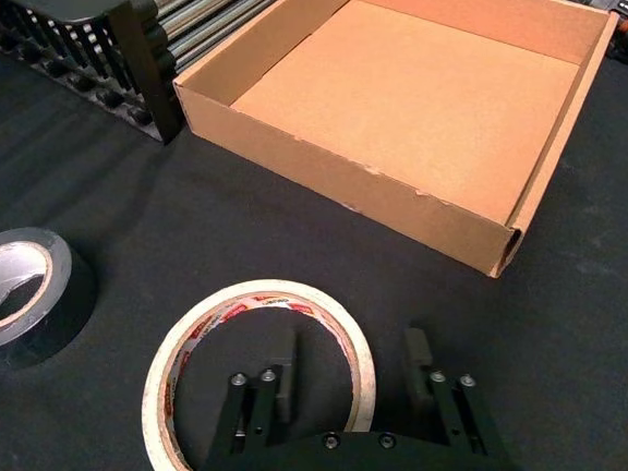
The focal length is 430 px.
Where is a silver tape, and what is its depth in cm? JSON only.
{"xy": [25, 337], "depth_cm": 17.1}
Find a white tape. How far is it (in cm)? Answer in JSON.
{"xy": [237, 299], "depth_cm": 19.6}
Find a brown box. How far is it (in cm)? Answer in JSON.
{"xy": [415, 92], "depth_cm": 28.7}
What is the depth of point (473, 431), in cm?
14.4
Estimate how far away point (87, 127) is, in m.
0.280
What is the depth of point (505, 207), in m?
0.228
